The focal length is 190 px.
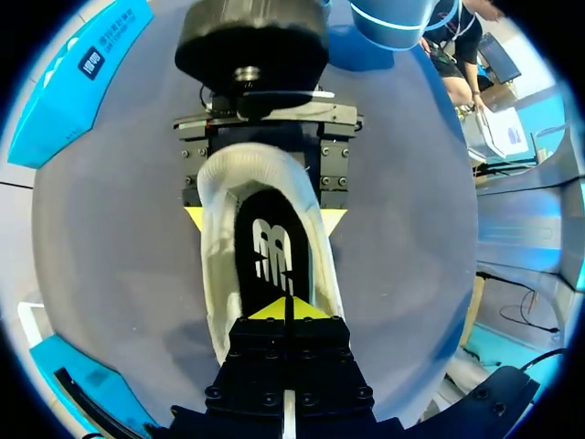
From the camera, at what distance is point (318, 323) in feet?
0.262

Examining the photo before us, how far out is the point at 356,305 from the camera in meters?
0.191

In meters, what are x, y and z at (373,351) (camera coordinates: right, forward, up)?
(0.108, 0.195, -0.167)

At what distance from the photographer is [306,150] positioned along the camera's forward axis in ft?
0.611

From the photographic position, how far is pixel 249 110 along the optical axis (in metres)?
0.100

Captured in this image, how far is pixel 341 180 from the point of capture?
125 mm

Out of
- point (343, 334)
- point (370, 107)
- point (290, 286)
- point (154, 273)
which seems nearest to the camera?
point (343, 334)

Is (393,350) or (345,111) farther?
(393,350)

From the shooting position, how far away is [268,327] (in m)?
0.076

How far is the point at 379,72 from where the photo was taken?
7.86 inches

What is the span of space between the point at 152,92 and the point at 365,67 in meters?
0.301

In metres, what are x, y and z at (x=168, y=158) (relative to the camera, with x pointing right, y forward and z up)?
(-0.131, 0.169, 0.070)

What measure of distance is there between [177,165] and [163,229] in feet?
0.223

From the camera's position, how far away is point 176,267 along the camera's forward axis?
0.170 m

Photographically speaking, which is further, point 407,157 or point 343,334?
point 407,157

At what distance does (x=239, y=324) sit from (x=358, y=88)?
0.274 meters

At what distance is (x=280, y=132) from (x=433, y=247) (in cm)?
23.8

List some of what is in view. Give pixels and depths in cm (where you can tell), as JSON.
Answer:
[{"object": "black insole", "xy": [275, 252], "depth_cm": 14.0}, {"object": "shoe", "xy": [214, 266]}]
